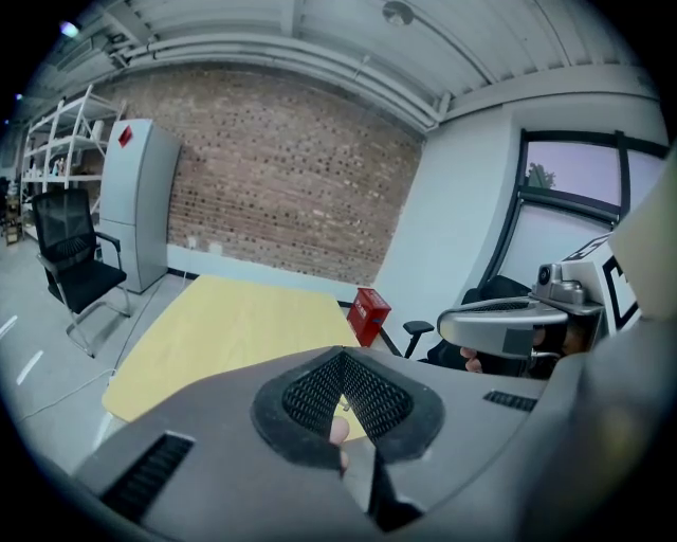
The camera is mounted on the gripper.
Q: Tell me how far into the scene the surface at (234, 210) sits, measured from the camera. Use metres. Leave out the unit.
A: 1.34
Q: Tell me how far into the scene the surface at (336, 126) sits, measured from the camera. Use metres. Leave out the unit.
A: 1.30
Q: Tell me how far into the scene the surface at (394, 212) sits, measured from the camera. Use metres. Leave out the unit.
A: 1.82
